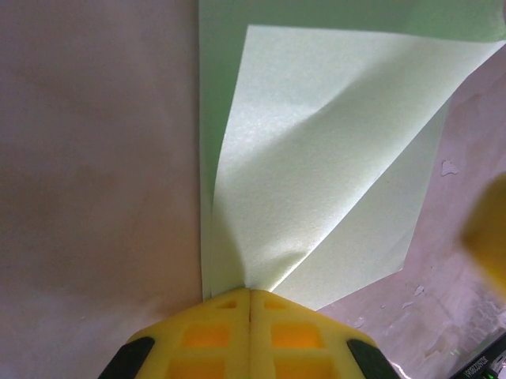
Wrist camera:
Which way should you move, and how far in each direction, so you point directly at the sheet at pixel (316, 158), in centimeters? Answer: 2 to the right and 4 up
How far back from the lens is the sheet at pixel (316, 158), in centimeters? Answer: 8
